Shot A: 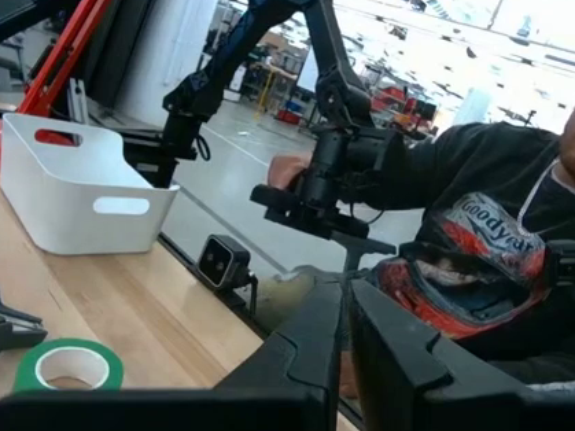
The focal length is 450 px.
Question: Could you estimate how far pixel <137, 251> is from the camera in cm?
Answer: It's about 49.0 centimetres away.

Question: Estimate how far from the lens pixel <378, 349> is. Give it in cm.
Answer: Its depth is about 7.5 centimetres.

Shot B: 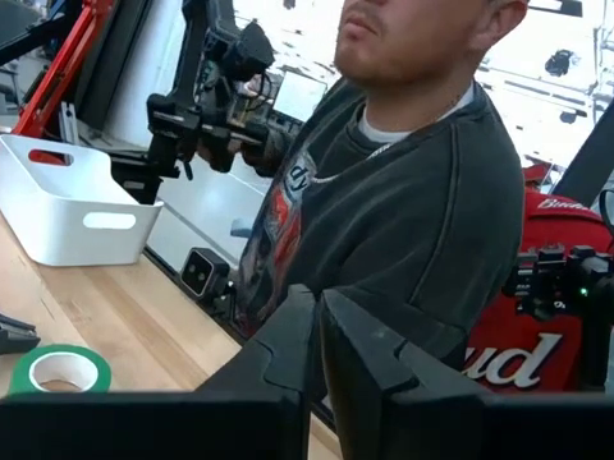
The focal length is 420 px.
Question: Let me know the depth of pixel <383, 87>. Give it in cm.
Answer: Close to 44.9 centimetres.

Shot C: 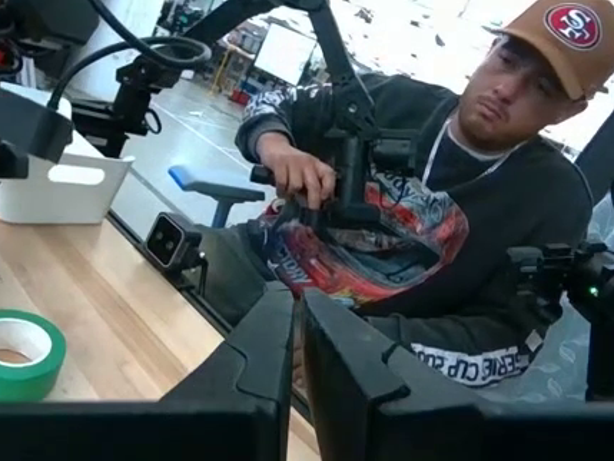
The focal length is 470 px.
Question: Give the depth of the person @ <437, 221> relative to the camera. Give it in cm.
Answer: Approximately 57.4 centimetres.

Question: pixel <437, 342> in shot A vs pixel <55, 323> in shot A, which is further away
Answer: Pixel <55, 323> in shot A is farther.

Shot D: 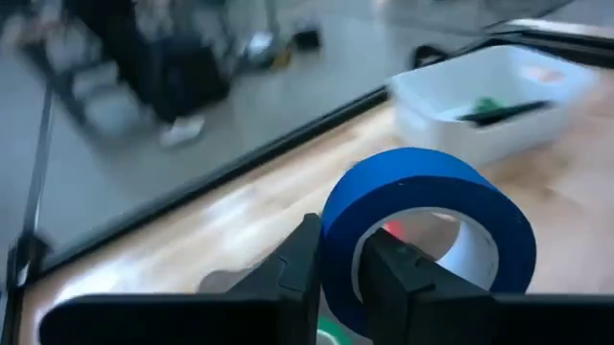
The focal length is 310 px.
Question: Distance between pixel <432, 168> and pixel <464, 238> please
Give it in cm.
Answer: Around 4.2 centimetres.

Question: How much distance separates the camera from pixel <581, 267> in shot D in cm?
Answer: Depth: 28.7 centimetres.

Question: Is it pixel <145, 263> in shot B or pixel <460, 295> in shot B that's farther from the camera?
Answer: Farther: pixel <145, 263> in shot B

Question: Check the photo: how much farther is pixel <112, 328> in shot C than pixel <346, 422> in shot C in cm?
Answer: Estimated 27.1 centimetres.

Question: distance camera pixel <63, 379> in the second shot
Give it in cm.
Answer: It's 28.5 centimetres away.

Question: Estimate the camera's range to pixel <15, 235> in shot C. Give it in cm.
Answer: Maybe 36.4 centimetres.

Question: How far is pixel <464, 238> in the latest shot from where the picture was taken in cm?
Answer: Roughly 11.2 centimetres from the viewpoint.

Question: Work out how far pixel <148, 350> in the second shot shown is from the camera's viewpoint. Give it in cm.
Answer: The depth is 35.0 centimetres.

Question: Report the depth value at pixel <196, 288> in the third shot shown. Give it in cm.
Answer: Pixel <196, 288> in the third shot shown sits about 45.8 centimetres away.

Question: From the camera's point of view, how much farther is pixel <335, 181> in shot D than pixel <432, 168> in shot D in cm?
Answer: The gap is 33.1 centimetres.

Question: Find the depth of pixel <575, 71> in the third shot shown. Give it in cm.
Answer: About 48.8 centimetres from the camera.

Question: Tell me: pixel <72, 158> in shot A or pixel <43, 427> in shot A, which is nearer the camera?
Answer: The nearer one is pixel <43, 427> in shot A.

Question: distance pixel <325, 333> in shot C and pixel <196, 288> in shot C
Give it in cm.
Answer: That's roughly 39.5 centimetres.

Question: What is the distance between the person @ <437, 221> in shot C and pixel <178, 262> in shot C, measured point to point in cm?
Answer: Around 31.0 centimetres.

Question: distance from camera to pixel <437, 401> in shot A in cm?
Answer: Estimated at 5.4 centimetres.

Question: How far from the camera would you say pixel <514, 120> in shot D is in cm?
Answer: 35.0 centimetres from the camera.

